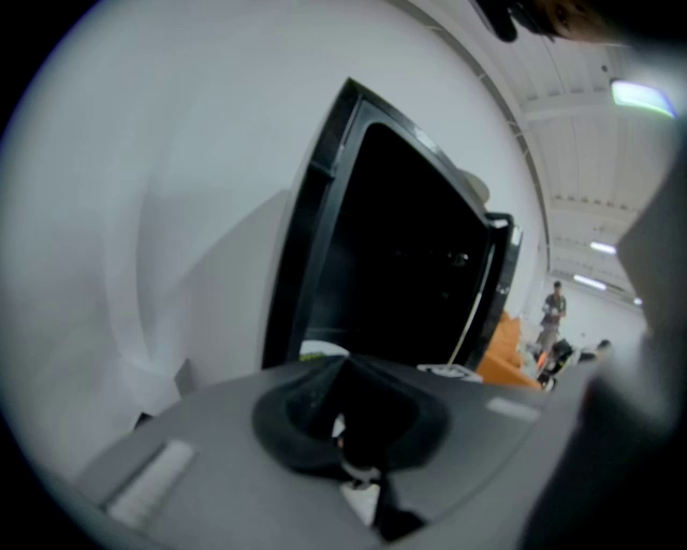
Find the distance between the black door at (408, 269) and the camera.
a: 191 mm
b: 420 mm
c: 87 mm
b
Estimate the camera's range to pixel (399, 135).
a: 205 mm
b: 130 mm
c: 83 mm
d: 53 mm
b
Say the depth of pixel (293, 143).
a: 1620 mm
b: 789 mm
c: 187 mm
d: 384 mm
d
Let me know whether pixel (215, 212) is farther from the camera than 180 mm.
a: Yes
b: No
a
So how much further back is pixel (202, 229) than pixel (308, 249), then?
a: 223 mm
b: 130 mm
a
